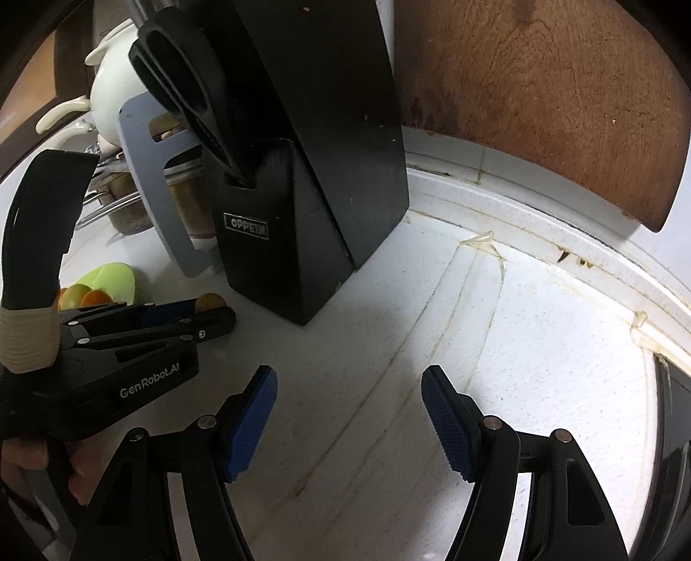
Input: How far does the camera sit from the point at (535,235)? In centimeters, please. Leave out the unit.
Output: 20.7
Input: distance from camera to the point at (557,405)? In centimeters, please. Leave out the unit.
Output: 12.4
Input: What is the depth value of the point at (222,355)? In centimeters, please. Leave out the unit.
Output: 16.5
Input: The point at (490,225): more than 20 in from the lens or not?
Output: No.
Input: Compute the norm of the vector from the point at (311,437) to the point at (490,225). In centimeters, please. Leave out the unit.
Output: 24.0
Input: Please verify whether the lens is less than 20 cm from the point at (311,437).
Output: Yes.
